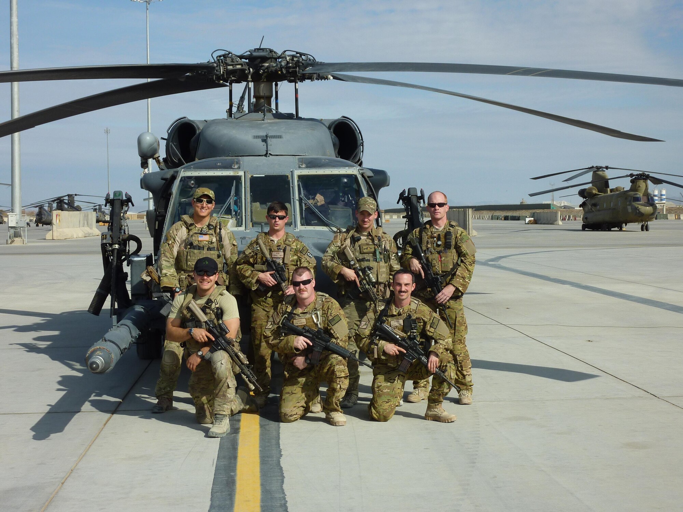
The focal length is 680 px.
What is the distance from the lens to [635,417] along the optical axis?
5.07 metres

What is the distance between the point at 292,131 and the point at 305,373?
135 inches

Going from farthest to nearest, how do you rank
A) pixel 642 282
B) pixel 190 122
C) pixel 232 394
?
pixel 642 282 > pixel 190 122 > pixel 232 394

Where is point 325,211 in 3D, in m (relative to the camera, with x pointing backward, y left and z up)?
(-6.86, 0.16, 0.46)

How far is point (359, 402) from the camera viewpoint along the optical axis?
5.69m

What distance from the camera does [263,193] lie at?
6902 millimetres

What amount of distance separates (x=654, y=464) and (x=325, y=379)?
229cm

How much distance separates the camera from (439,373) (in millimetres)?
5023

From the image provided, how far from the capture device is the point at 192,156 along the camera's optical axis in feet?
28.0

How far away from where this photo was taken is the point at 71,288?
43.6 ft

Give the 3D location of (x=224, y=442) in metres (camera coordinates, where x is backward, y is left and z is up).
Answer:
(-4.67, 0.80, -1.29)

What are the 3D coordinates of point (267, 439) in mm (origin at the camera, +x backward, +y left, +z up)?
(-4711, 515, -1278)

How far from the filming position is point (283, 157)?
23.7 ft

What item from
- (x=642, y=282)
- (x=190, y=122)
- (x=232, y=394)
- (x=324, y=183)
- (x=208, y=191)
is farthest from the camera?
(x=642, y=282)

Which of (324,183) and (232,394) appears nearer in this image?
(232,394)

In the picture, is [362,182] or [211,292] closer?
[211,292]

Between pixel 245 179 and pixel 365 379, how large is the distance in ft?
7.73

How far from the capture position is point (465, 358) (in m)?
5.57

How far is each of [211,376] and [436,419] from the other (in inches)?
68.5

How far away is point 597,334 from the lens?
8.35m

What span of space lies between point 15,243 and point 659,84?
28892 mm

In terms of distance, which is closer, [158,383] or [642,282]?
[158,383]

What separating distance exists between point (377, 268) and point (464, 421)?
1.43 metres
